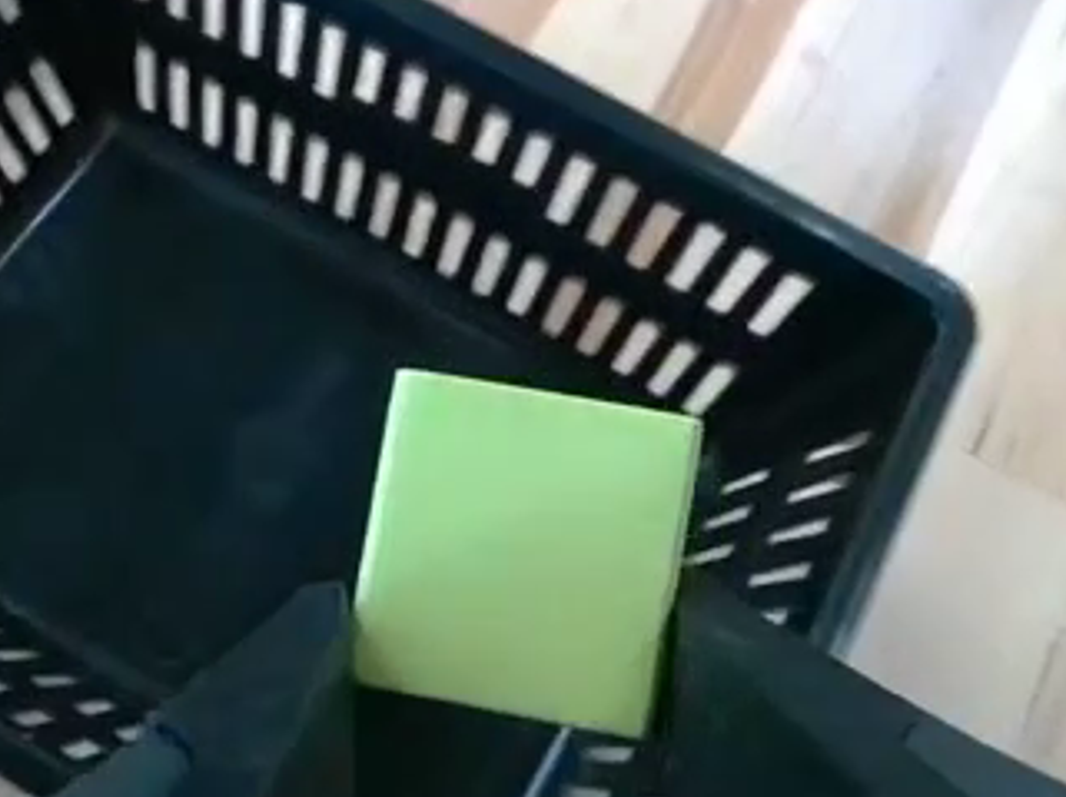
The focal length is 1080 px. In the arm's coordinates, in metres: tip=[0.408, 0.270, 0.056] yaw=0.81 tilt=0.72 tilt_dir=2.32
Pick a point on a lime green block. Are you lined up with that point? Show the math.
Lime green block: at (526, 536)
Going straight down, the gripper lands at: (509, 639)
Gap right in the image ≈ -0.001 m
Gap up in the image ≈ 0.006 m
Image right, in the arm's axes = (cos(yaw), sin(yaw)) = (cos(0.81), sin(0.81)) = (0.689, 0.724)
Image up, in the arm's axes = (-sin(yaw), cos(yaw)) = (-0.724, 0.689)
Move = gap right × image right + gap up × image up = -0.001 × (0.689, 0.724) + 0.006 × (-0.724, 0.689) = (-0.005, 0.003) m
Goal = tip + move = (0.408, 0.270) + (-0.005, 0.003) = (0.403, 0.273) m
Distance to move = √((-0.005)² + 0.003²) = 0.006 m
Lined up (within 0.02 m)? 0.006 < 0.02, so yes
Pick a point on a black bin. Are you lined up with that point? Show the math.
Black bin: at (436, 161)
Going straight down, the gripper lands at: (509, 639)
Gap right in the image ≈ -0.005 m
Gap up in the image ≈ 0.078 m
Image right, in the arm's axes = (cos(yaw), sin(yaw)) = (cos(0.81), sin(0.81)) = (0.689, 0.724)
Image up, in the arm's axes = (-sin(yaw), cos(yaw)) = (-0.724, 0.689)
Move = gap right × image right + gap up × image up = -0.005 × (0.689, 0.724) + 0.078 × (-0.724, 0.689) = (-0.060, 0.050) m
Goal = tip + move = (0.408, 0.270) + (-0.060, 0.050) = (0.348, 0.320) m
Distance to move = √((-0.060)² + 0.050²) = 0.078 m
Lined up (within 0.02 m)? 0.078 ≥ 0.02, so no
